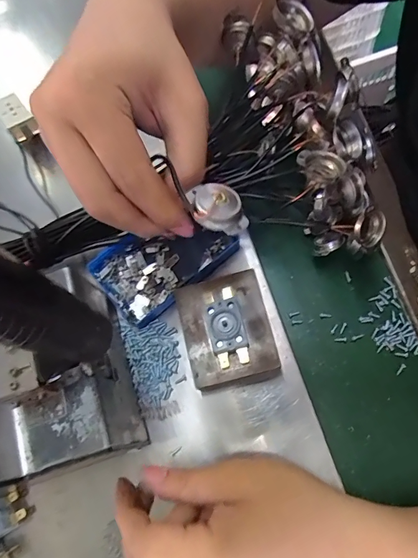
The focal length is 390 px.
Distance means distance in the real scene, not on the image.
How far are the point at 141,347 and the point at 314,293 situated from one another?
15.4cm

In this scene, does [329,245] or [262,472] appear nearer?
[262,472]

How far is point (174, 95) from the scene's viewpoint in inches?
8.18

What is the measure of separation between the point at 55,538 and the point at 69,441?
0.128 metres

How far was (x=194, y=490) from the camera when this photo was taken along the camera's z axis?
8.31 inches

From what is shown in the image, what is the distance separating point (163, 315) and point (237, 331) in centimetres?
7.6

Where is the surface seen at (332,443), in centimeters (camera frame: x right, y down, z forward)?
(9.8, 13.2, 28.4)

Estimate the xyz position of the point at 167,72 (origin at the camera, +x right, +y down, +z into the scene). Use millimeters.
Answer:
(-19, -97, 206)

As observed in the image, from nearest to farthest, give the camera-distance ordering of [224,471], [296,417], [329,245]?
[224,471]
[296,417]
[329,245]

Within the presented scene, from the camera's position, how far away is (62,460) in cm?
21.7

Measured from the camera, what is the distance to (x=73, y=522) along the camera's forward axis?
28.0 cm

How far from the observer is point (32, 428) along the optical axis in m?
0.225

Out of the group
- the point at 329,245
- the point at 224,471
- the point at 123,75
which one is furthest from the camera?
the point at 329,245

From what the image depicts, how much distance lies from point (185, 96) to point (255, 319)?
0.147m

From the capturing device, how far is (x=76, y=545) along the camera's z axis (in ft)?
0.899

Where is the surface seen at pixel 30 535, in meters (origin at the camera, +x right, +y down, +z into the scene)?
(-0.141, 0.206, 0.286)

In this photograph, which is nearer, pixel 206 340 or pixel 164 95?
pixel 164 95

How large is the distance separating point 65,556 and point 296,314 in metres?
0.265

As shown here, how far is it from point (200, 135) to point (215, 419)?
19.6 centimetres

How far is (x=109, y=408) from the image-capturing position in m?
0.246

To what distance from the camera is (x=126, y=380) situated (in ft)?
0.993

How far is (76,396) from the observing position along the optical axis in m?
0.229

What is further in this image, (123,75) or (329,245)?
(329,245)
